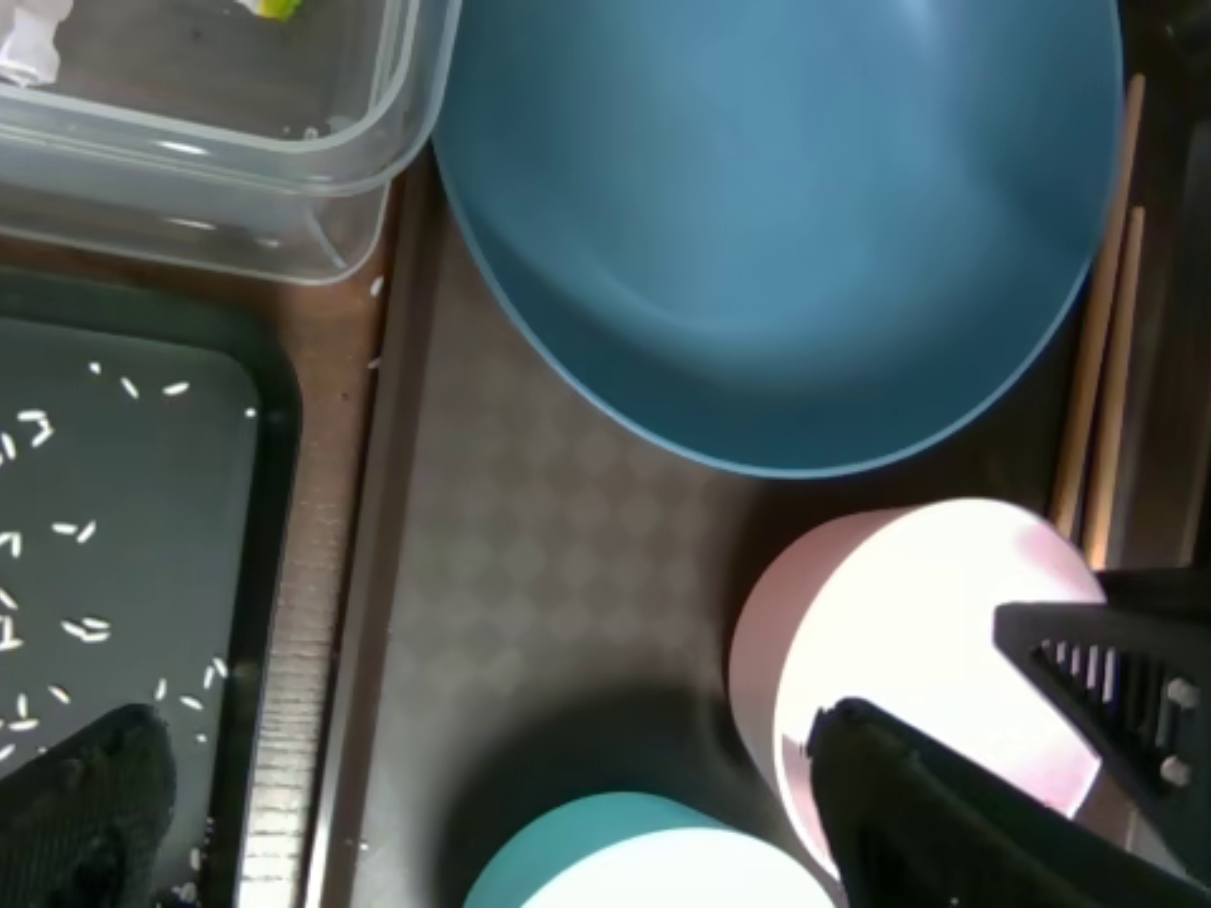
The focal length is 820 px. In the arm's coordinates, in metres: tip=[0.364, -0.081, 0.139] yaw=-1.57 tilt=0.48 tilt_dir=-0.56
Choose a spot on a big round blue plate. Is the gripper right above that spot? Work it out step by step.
Big round blue plate: pixel (778, 187)
Spot straight below the gripper: (345, 545)
Gap right in the image ≈ 0.137 m
Gap up in the image ≈ 0.111 m
Image right, in the arm's axes = (cos(yaw), sin(yaw)) = (cos(-1.57), sin(-1.57)) = (0.001, -1.000)
Image up, in the arm's axes = (-sin(yaw), cos(yaw)) = (1.000, 0.001)
Move = gap right × image right + gap up × image up = 0.137 × (0.001, -1.000) + 0.111 × (1.000, 0.001) = (0.111, -0.137) m
Goal = tip + move = (0.364, -0.081) + (0.111, -0.137) = (0.475, -0.218) m
Length of the move = √(0.111² + (-0.137)²) = 0.176 m
Lined up (within 0.02 m)? 0.176 ≥ 0.02, so no
